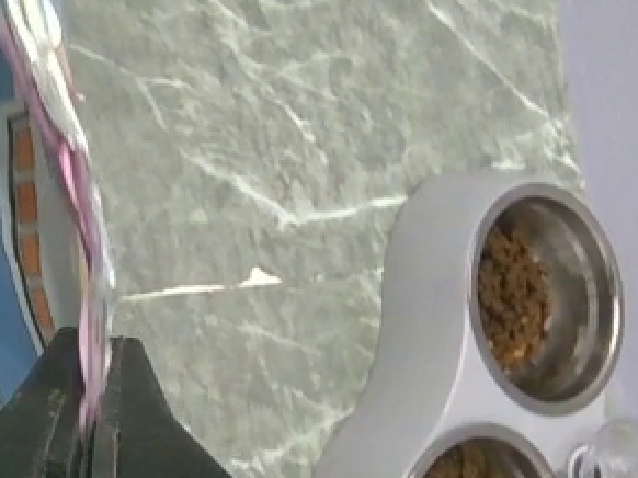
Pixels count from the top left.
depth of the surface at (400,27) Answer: 0.606 meters
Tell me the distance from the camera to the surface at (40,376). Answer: 0.119 meters
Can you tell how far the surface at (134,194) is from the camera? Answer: 0.471 meters
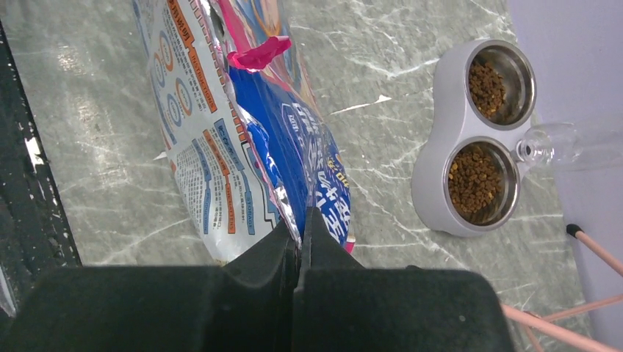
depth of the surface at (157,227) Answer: 0.370 meters
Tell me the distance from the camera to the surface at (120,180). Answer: 0.361 meters
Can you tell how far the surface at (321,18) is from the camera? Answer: 0.442 meters
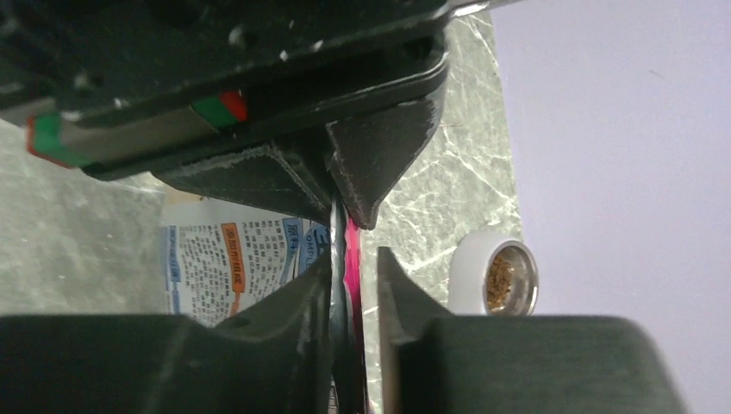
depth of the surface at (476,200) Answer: 0.591 meters
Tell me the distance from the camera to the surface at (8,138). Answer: 0.285 meters
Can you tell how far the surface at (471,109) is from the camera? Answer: 0.594 meters
